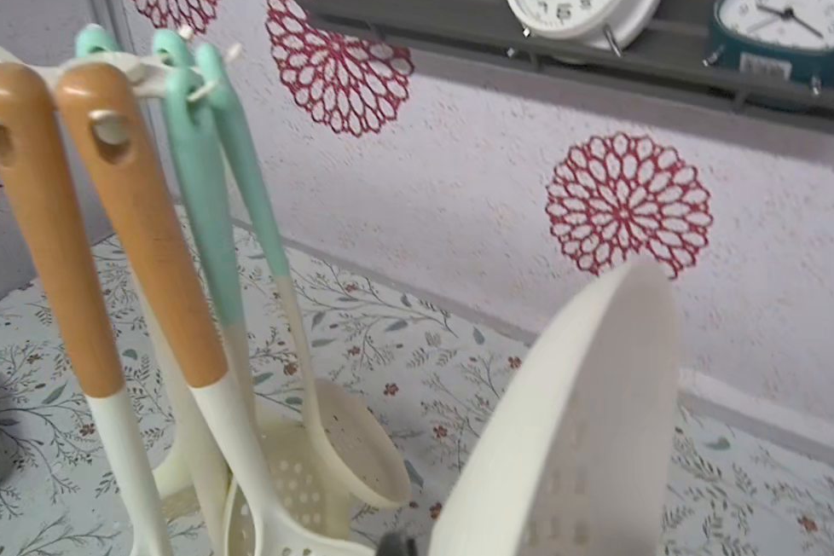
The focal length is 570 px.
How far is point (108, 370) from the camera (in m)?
0.23
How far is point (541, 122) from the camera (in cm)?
61.1
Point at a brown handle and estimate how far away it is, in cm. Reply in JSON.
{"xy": [10, 93], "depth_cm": 17.3}
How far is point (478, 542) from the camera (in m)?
0.07
